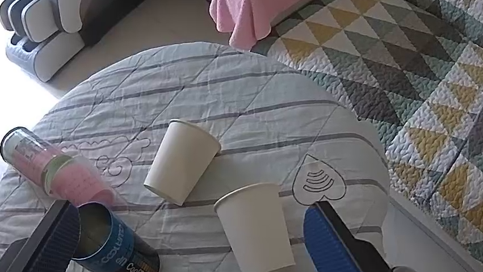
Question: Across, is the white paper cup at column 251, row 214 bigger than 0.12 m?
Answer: nope

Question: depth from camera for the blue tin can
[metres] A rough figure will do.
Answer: 0.31 m

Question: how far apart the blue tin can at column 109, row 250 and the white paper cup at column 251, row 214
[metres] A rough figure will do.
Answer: 0.14 m

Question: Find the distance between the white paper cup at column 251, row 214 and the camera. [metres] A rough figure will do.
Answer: 0.33 m

